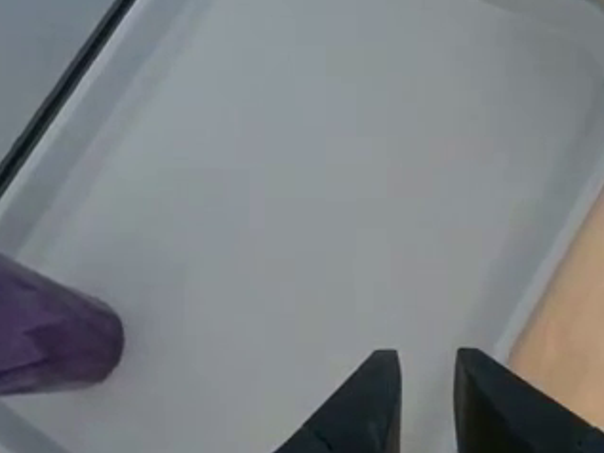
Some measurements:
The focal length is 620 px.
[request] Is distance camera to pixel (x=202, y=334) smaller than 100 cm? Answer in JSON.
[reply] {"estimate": true}
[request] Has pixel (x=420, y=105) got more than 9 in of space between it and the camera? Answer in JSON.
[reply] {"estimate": true}
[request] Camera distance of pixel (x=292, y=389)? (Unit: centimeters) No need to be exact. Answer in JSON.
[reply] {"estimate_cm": 40}
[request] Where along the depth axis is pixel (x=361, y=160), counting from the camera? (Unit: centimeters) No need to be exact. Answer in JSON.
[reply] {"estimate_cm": 43}
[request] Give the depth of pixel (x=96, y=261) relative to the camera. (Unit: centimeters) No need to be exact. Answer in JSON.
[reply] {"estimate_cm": 46}
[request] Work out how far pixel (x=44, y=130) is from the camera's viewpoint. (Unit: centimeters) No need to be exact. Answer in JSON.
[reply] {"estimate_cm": 48}
